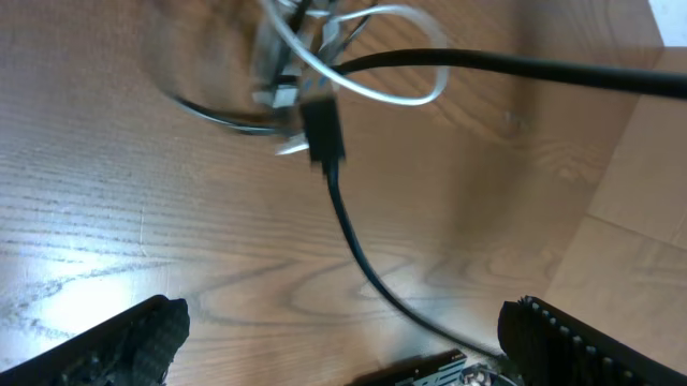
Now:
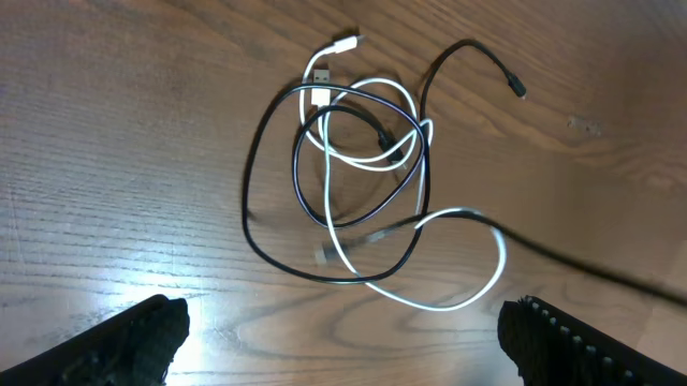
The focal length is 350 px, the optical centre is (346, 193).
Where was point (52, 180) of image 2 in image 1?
[11, 141]
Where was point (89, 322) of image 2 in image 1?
[48, 290]
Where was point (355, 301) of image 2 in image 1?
[313, 272]
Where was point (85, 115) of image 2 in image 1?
[53, 73]
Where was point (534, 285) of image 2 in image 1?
[463, 258]
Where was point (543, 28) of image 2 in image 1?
[492, 30]
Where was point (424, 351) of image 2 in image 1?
[370, 317]
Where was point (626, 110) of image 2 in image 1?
[549, 110]
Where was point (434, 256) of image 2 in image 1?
[384, 232]
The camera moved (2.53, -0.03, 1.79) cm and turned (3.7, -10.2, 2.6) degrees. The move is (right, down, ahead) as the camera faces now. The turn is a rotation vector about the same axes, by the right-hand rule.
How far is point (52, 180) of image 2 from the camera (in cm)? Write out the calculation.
In image 1: (11, 141)
Lens distortion: small
With the camera's turn undone = (11, 141) rotated by (-3.7, 10.2, -2.6) degrees = (114, 181)
Parallax in x = 114 - 52 = 62 px
Pixels from centre = 114 - 346 = -232 px
Depth = (focal length * move right - pixels from centre * move ahead) / parallax = (350 * 2.53 - (-232) * 1.79) / 62 = (885.5 - (-415.28)) / 62 = 1300.78 / 62 = 21.0 cm
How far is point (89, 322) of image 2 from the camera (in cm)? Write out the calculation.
In image 1: (48, 290)
Lens distortion: small
With the camera's turn undone = (48, 290) rotated by (-3.7, 10.2, -2.6) degrees = (142, 312)
Parallax in x = 142 - 89 = 53 px
Pixels from centre = 142 - 346 = -204 px
Depth = (focal length * move right - pixels from centre * move ahead) / parallax = (350 * 2.53 - (-204) * 1.79) / 53 = (885.5 - (-365.16)) / 53 = 1250.66 / 53 = 23.6 cm
